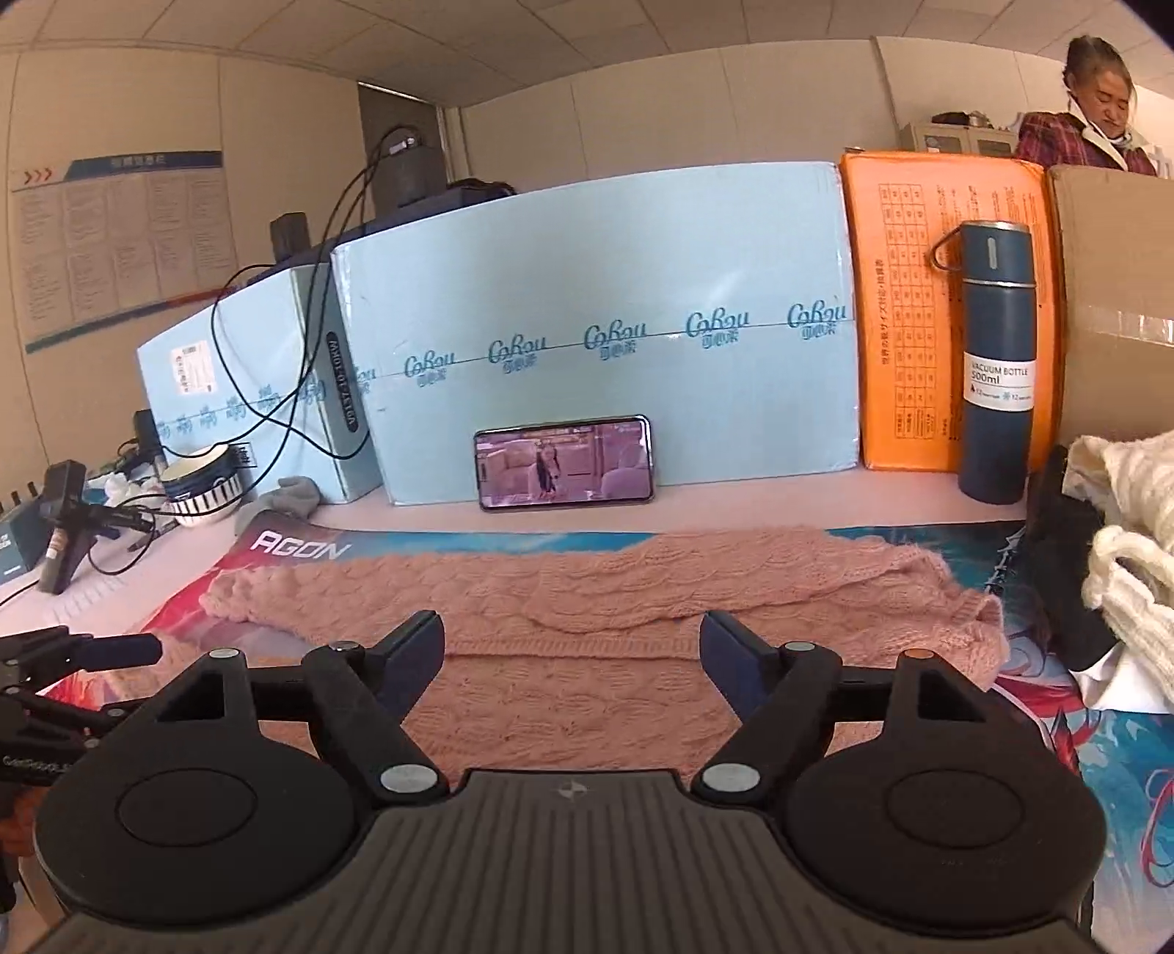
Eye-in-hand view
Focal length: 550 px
Q: A point further along the ray from the dark blue vacuum bottle near (996, 249) past the phone lies on which side of the phone, left or right?
A: Left
Q: If the phone were packed so it is in the same image column as the dark blue vacuum bottle near (996, 249), would that mean pushing it right?
A: Yes
Q: Tearing strips off a print of this image starting at its top, which of the dark blue vacuum bottle near (996, 249) or the phone is torn away first?
A: The dark blue vacuum bottle
Q: The orange box near (907, 200) would end up on which side, left or right, if the picture were turned through 180°?
A: Left
